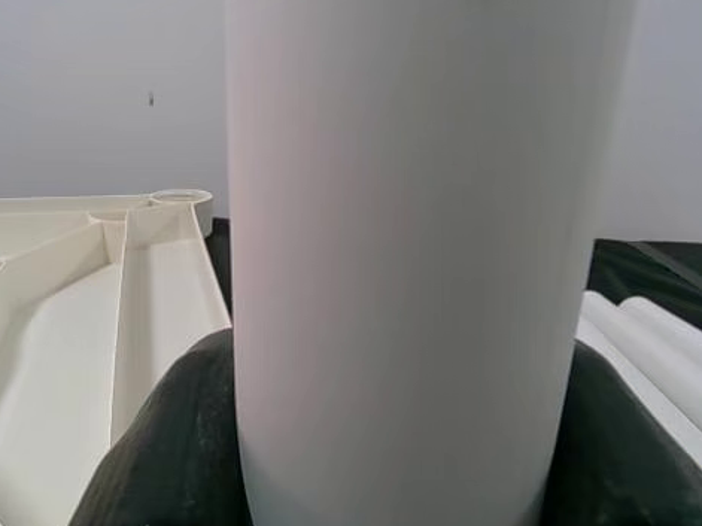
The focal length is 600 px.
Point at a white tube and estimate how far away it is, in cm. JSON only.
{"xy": [422, 85], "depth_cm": 5.0}
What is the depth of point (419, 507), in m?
0.057
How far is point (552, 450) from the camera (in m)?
0.064
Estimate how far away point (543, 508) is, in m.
0.064
